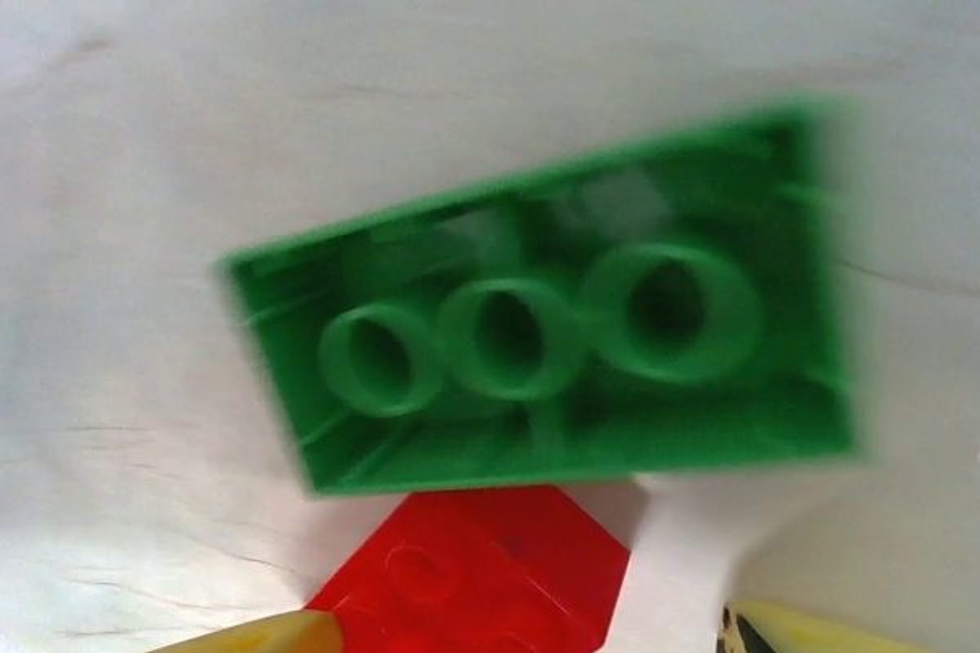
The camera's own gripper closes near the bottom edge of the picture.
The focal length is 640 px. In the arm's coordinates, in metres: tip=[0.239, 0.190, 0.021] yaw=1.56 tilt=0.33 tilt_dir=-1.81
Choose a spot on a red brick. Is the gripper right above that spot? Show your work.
Red brick: pixel (474, 613)
Where the gripper would land: (525, 635)
Error right in the picture ≈ -0.007 m
Error up in the picture ≈ 0.005 m
Picture right, in the arm's axes = (cos(yaw), sin(yaw)) = (cos(1.56), sin(1.56)) = (0.011, 1.000)
Picture up, in the arm's axes = (-sin(yaw), cos(yaw)) = (-1.000, 0.011)
Move = error right × picture right + error up × picture up = -0.007 × (0.011, 1.000) + 0.005 × (-1.000, 0.011) = (-0.005, -0.007) m
Target = tip + move = (0.239, 0.190) + (-0.005, -0.007) = (0.234, 0.183) m
Length of the move = √((-0.005)² + (-0.007)²) = 0.009 m
Lined up (within 0.02 m)? 0.009 < 0.02, so yes
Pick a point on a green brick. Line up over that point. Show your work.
Green brick: pixel (556, 359)
Where the gripper would land: (525, 635)
Error right in the picture ≈ 0.006 m
Error up in the picture ≈ 0.045 m
Picture right, in the arm's axes = (cos(yaw), sin(yaw)) = (cos(1.56), sin(1.56)) = (0.011, 1.000)
Picture up, in the arm's axes = (-sin(yaw), cos(yaw)) = (-1.000, 0.011)
Move = error right × picture right + error up × picture up = 0.006 × (0.011, 1.000) + 0.045 × (-1.000, 0.011) = (-0.045, 0.006) m
Target = tip + move = (0.239, 0.190) + (-0.045, 0.006) = (0.194, 0.196) m
Length of the move = √((-0.045)² + 0.006²) = 0.045 m
Lined up before moving (within 0.02 m)? 0.045 ≥ 0.02, so no
